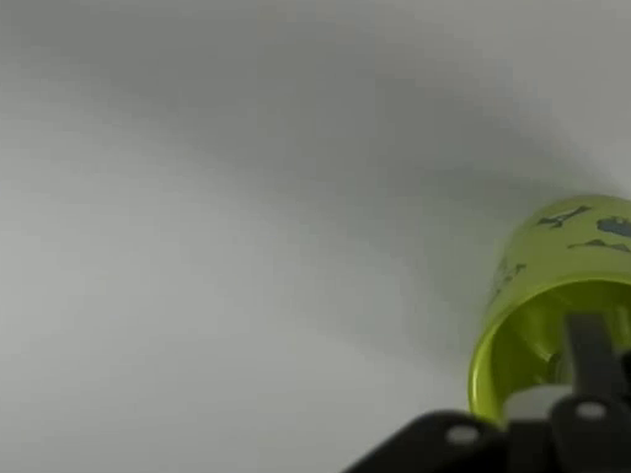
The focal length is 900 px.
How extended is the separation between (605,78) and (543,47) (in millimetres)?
27

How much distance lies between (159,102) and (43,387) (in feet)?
0.51

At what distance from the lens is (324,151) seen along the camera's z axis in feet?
1.25

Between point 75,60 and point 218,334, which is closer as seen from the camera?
point 75,60

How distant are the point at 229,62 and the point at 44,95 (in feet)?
0.27

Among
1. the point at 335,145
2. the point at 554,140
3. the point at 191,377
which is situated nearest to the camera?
the point at 554,140

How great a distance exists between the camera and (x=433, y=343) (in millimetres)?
398

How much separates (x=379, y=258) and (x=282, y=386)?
0.08 m

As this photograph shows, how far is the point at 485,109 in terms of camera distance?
1.174 feet

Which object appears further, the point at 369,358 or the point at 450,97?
the point at 369,358

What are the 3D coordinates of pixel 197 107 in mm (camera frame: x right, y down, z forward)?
(-47, -53, 392)

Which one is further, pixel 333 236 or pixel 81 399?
pixel 81 399

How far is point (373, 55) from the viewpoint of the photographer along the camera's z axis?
36.4 cm

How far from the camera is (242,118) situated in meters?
0.39

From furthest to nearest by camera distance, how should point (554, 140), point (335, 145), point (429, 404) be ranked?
point (429, 404)
point (335, 145)
point (554, 140)

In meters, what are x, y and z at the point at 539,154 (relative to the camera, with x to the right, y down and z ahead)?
(0.090, -0.034, 0.357)

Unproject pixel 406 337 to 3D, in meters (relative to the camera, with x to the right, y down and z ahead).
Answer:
(0.040, 0.045, 0.400)

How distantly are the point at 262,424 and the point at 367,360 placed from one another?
63 millimetres

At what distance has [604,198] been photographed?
0.35 metres

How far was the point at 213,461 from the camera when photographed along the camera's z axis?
1.474 feet

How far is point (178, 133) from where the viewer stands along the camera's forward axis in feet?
1.30

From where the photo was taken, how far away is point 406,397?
0.41m

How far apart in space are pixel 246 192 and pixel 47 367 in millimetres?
137
